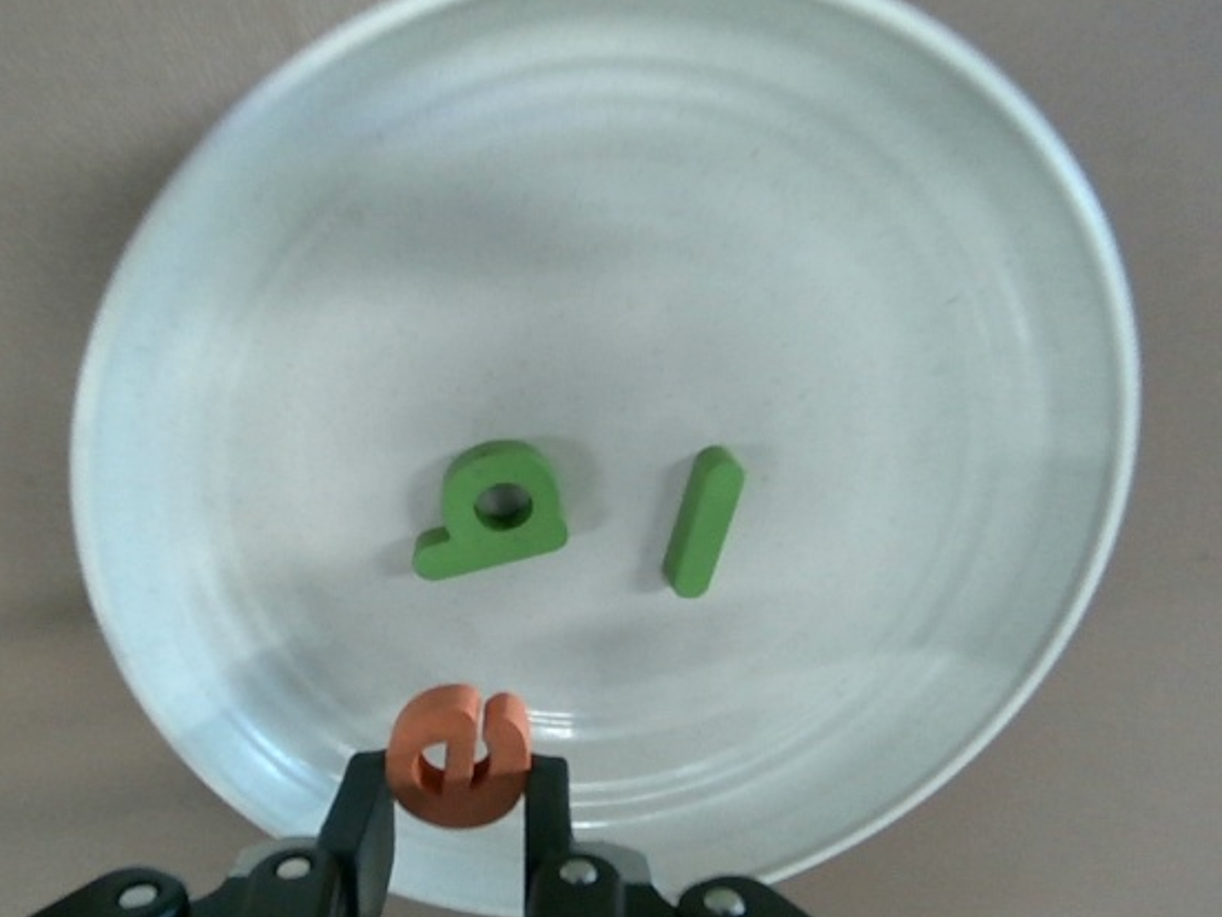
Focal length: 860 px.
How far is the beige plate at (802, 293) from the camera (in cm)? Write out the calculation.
Physical span ≈ 19.0 cm
Edge pixels: (91, 335), (1130, 481)
Apparent span = √((1130 - 91)² + (481 - 335)²) = 1049 px
Depth = focal length × physical span / apparent span = 860 × 19.0 / 1049 = 15.6 cm
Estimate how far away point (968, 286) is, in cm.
16.1
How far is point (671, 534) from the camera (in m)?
0.187
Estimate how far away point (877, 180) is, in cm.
15.3
